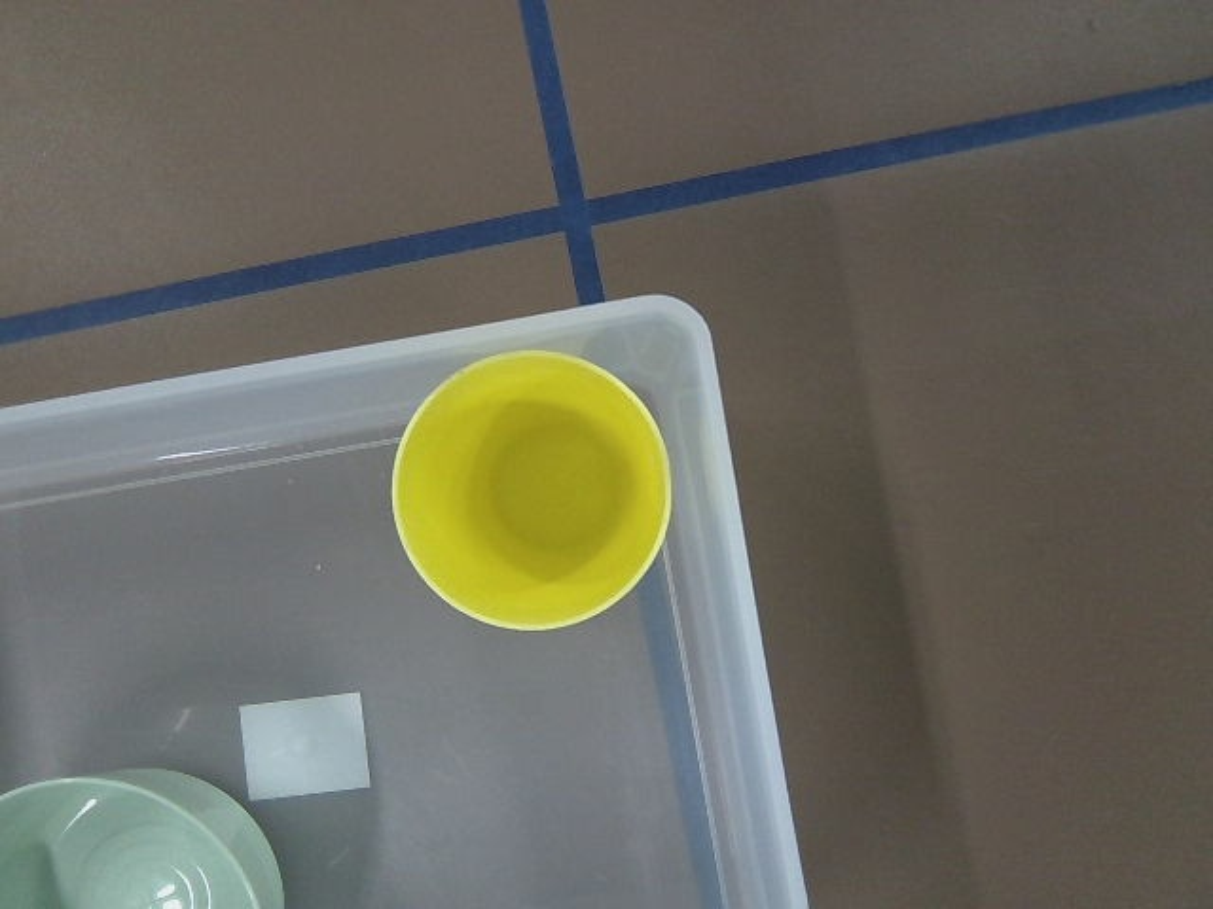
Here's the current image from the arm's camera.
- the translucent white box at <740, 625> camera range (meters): 0.29
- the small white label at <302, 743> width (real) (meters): 0.05
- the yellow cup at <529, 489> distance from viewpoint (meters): 0.30
